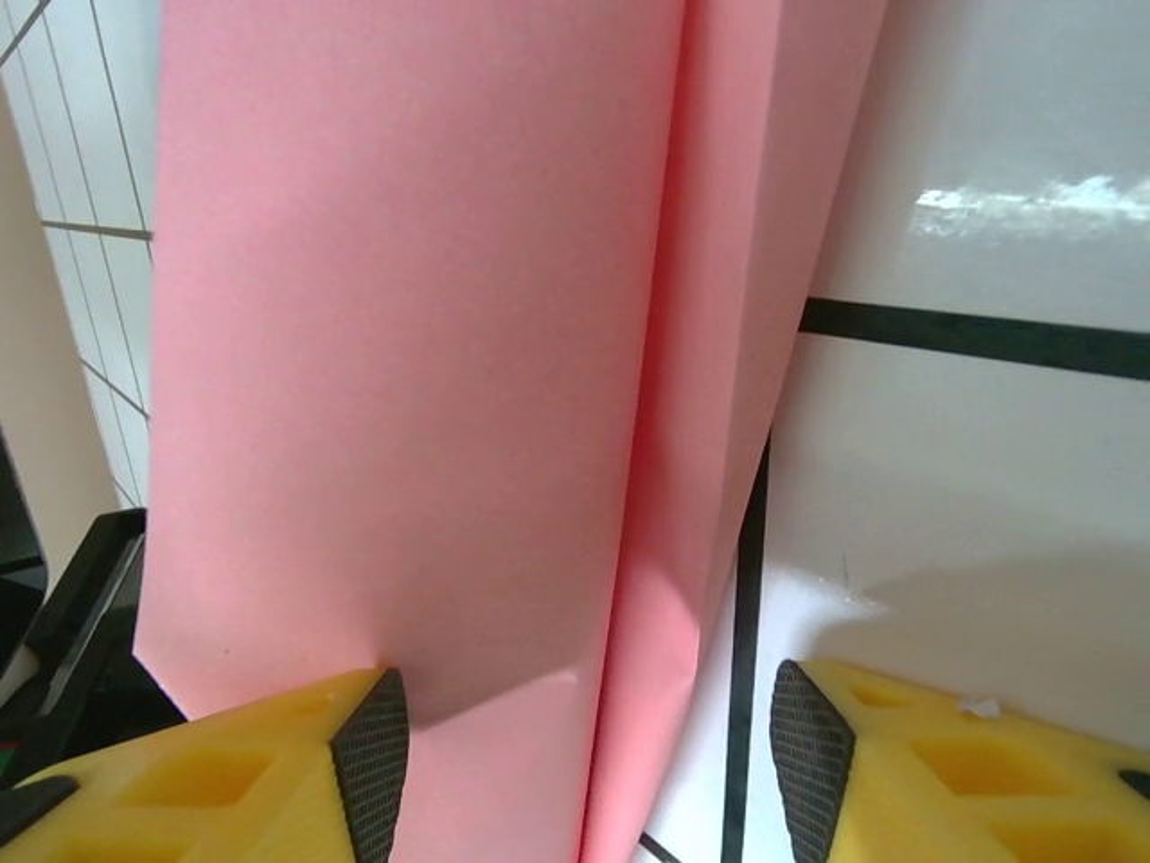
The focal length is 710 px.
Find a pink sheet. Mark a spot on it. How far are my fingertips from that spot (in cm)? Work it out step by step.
Where the fingertips would meet: pixel (590, 701), depth ≈ 9.3 cm
Pink sheet: pixel (414, 198), depth ≈ 7.2 cm
Ahead = object depth - fingertip depth = 7.2 - 9.3 = -2.1 cm
Right of the fingertips ≈ -1.8 cm
Down from the fingertips ≈ -5.9 cm
Total distance = √(ahead² + right² + down²) = √((-2.1)² + (-1.8)² + (-5.9)²) = 6.5 cm
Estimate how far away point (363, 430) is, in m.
0.082
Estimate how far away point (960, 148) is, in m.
0.064
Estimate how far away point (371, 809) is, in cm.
8.0
